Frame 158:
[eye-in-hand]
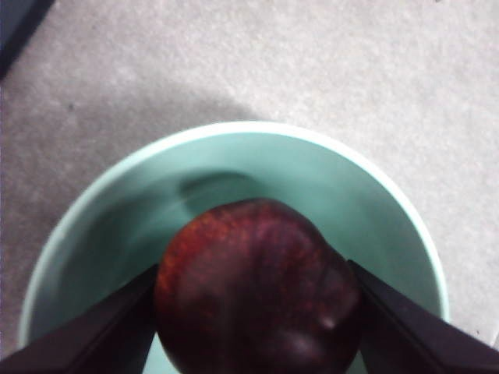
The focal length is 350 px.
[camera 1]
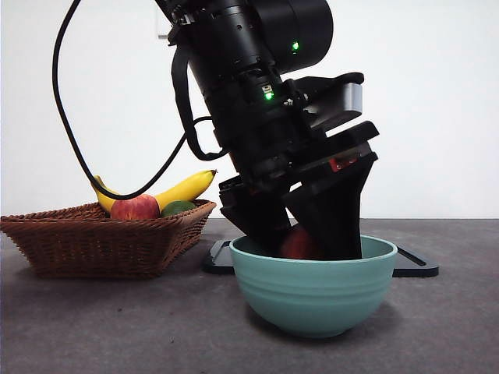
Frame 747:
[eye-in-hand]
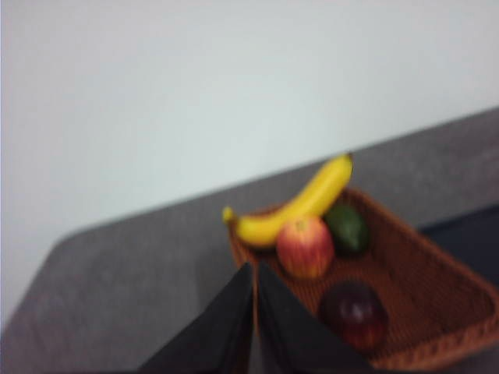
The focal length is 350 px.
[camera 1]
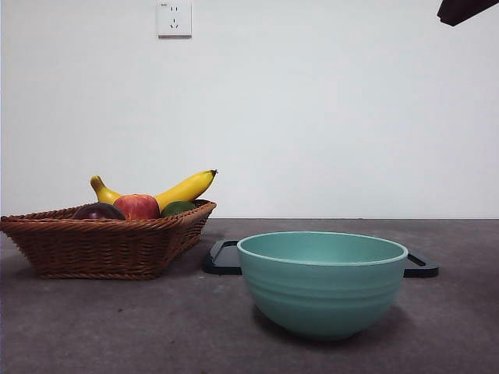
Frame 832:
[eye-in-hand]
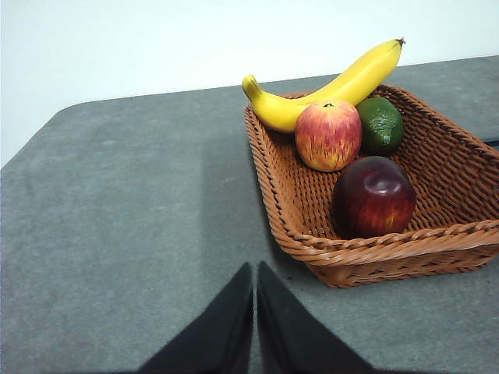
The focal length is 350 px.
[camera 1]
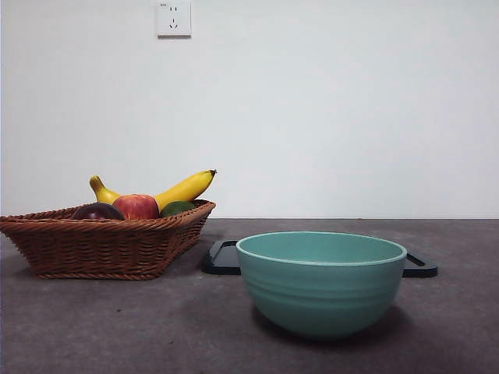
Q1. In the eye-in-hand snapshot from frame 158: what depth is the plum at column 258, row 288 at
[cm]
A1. 8.5 centimetres

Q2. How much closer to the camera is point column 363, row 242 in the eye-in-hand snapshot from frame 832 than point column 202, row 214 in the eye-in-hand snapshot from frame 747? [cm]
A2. 46.0 centimetres

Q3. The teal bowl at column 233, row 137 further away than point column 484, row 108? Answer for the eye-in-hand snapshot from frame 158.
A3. no

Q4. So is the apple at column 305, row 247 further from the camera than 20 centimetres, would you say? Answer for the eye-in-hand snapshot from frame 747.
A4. yes

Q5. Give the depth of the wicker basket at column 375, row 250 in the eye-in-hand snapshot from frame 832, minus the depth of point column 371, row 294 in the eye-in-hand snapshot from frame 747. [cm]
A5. -10.4 centimetres

